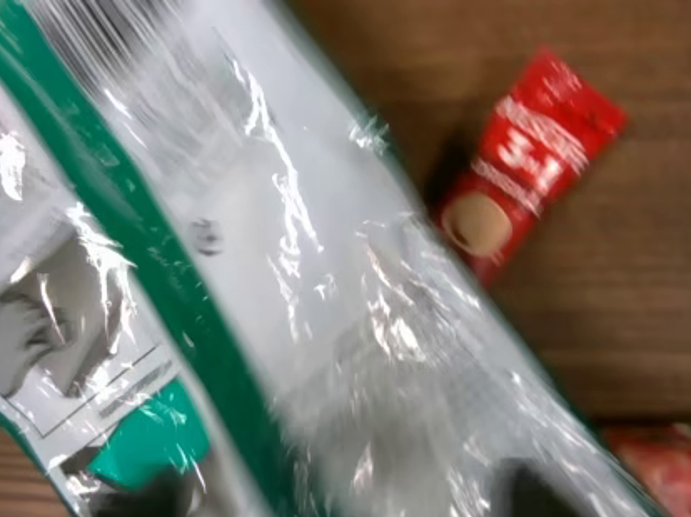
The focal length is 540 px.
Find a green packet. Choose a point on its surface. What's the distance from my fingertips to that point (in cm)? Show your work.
Where the fingertips would meet: at (340, 493), depth ~ 9.5 cm
Green packet: at (186, 286), depth ~ 14.4 cm
Ahead = object depth - fingertip depth = 14.4 - 9.5 = 4.9 cm
Right of the fingertips ~ -4.1 cm
Down from the fingertips ~ -3.8 cm
Distance = sqrt(ahead**2 + right**2 + down**2) = sqrt(4.9**2 + (-4.1)**2 + (-3.8)**2) = 7.4 cm
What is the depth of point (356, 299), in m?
0.141
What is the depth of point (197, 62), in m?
0.145
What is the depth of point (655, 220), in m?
0.164
